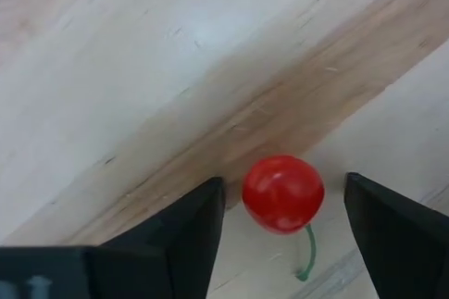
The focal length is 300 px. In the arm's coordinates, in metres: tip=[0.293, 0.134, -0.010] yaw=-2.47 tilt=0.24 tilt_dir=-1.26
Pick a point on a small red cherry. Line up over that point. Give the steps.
Small red cherry: at (281, 193)
Going straight down, the gripper lands at: (282, 187)
Offset right in the image ≈ -0.003 m
Offset up in the image ≈ 0.004 m
Image right, in the arm's axes = (cos(yaw), sin(yaw)) = (cos(-2.47), sin(-2.47)) = (-0.783, -0.622)
Image up, in the arm's axes = (-sin(yaw), cos(yaw)) = (0.622, -0.783)
Move = offset right * image right + offset up * image up = -0.003 * (-0.783, -0.622) + 0.004 * (0.622, -0.783) = (0.005, -0.001) m
New position = tip + move = (0.293, 0.134) + (0.005, -0.001) = (0.298, 0.133) m
Distance to move = sqrt(0.005^2 + (-0.001)^2) = 0.005 m
Already lined up (within 0.02 m)? 0.005 < 0.02, so yes
